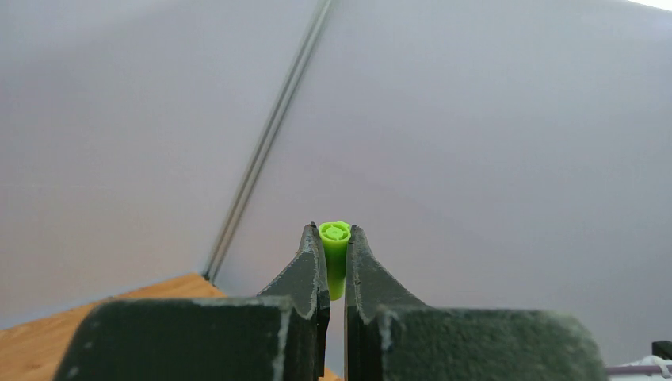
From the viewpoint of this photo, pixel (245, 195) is 0.893 m away.
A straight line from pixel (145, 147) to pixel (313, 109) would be 0.387 m long.
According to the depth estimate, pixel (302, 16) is 0.780 m from the camera.
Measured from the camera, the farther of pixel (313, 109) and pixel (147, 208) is pixel (313, 109).
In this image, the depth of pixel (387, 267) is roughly 0.774 m.
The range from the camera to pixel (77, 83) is 0.456 m.
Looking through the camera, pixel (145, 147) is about 0.592 m away.
